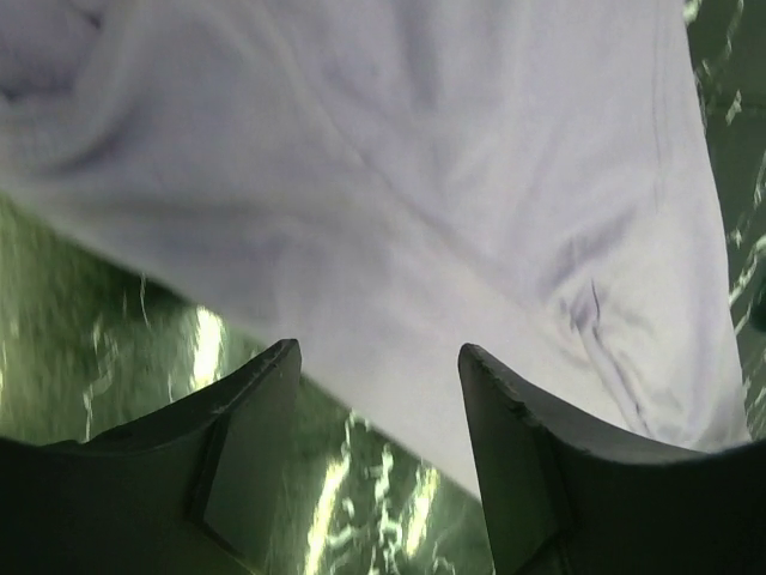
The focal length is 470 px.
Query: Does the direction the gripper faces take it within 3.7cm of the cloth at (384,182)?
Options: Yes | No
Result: Yes
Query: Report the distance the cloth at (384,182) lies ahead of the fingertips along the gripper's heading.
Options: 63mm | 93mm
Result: 63mm
